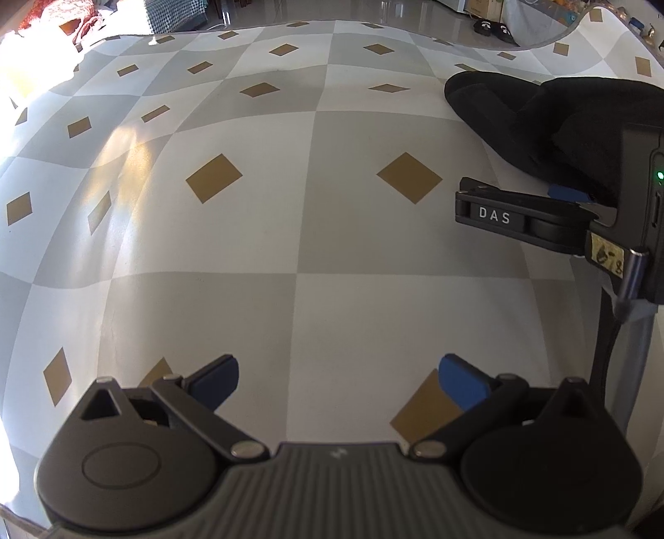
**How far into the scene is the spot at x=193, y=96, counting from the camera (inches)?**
14.1 inches

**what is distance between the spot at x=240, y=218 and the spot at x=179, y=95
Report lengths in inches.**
13.6 inches

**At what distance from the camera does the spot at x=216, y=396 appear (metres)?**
0.112 metres

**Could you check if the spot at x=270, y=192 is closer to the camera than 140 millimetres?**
no

